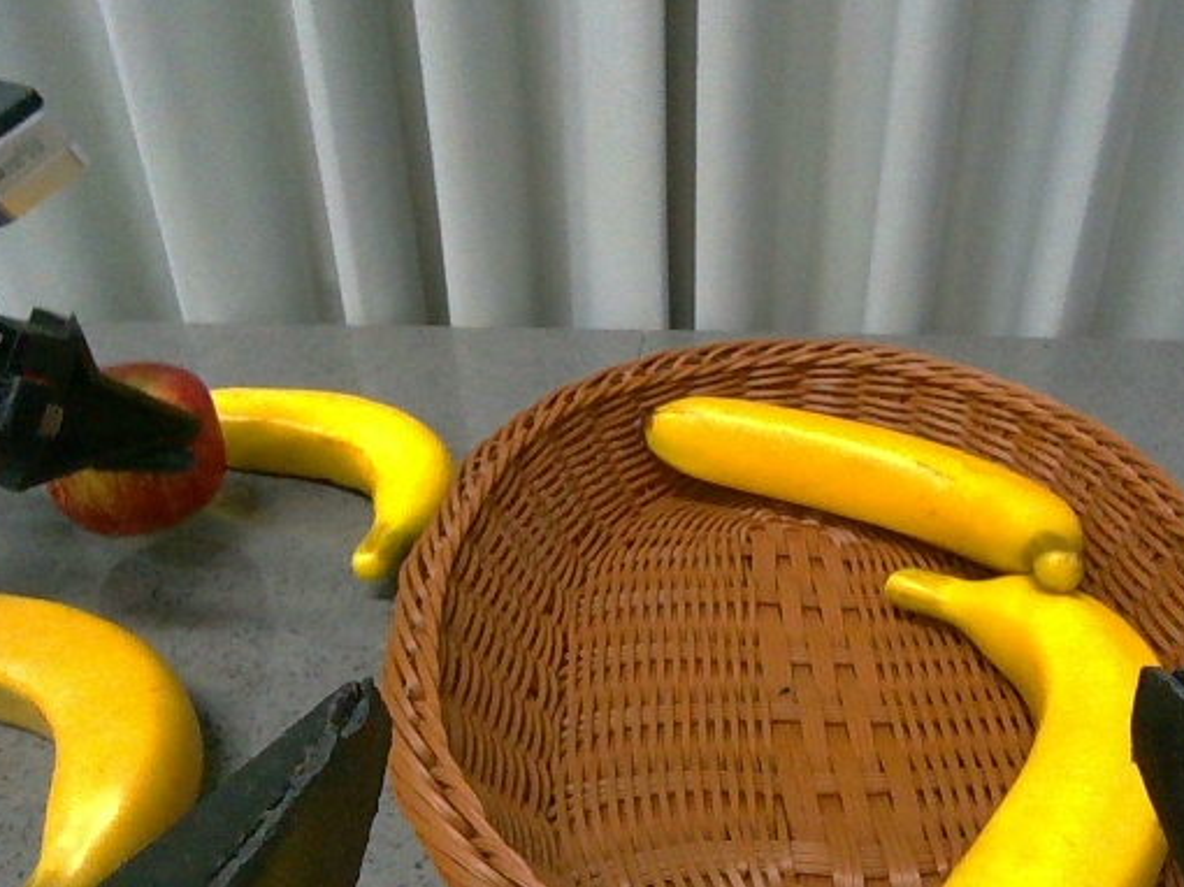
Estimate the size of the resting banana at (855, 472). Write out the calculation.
Actual span ≈ 17.6 cm
Endpoints: (657, 409), (1082, 544)
Span in the image = √((1082 − 657)² + (544 − 409)²) = 446 px
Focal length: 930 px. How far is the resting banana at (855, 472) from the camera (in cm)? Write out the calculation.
Depth = focal length × actual span / span in the image = 930 × 17.6 / 446 = 36.7 cm
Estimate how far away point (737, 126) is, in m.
0.58
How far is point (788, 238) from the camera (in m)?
0.64
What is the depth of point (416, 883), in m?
0.26
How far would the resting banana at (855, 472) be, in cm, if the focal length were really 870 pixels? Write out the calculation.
Depth = focal length × actual span / span in the image = 870 × 17.6 / 446 = 34.3 cm
